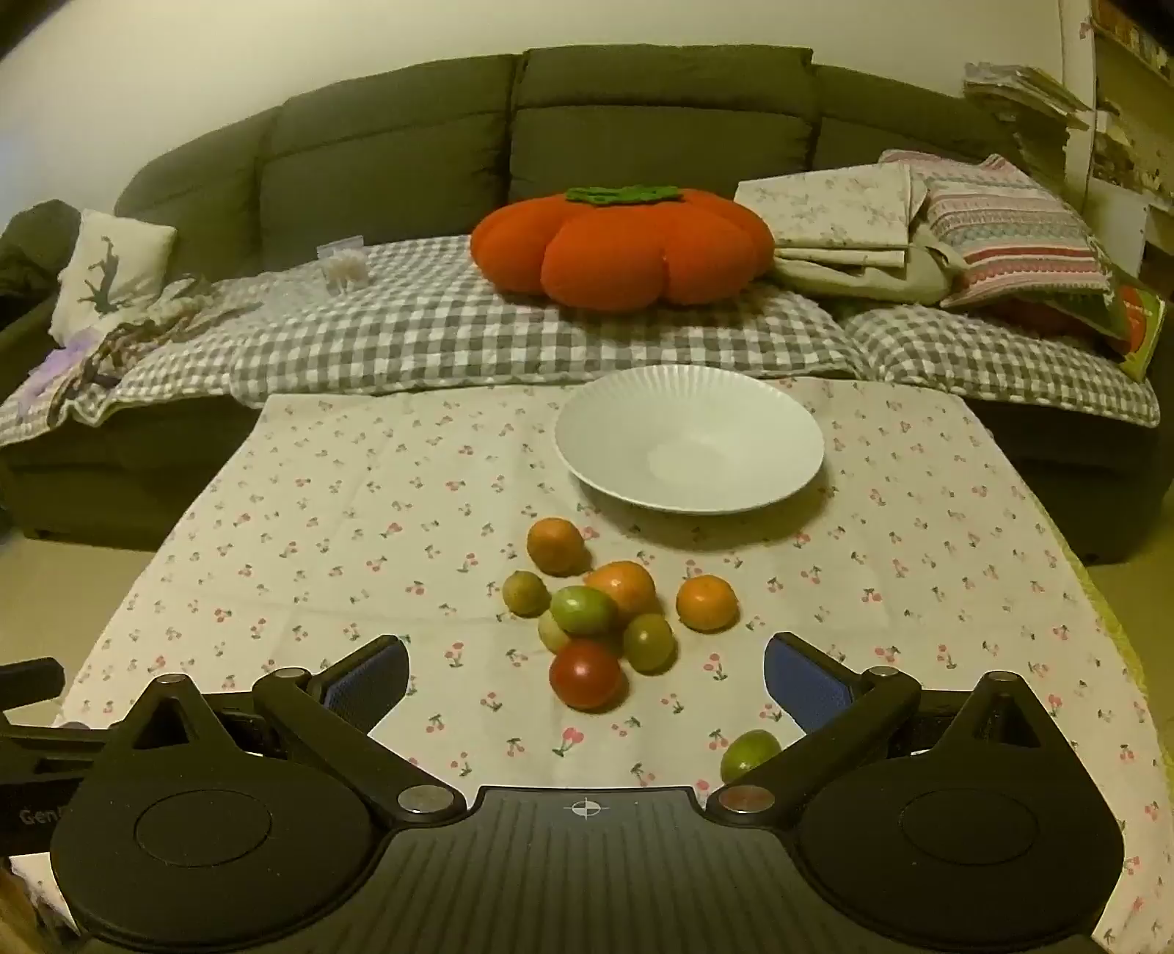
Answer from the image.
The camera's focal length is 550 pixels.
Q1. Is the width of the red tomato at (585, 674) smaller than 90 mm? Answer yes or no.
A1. Yes.

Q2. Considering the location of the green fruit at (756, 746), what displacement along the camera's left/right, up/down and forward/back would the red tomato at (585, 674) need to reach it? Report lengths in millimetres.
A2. Right: 81 mm, down: 28 mm, back: 38 mm.

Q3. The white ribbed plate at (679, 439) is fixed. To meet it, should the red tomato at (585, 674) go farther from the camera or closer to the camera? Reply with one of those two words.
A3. Farther.

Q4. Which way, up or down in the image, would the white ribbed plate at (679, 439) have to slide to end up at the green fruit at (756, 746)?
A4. Down.

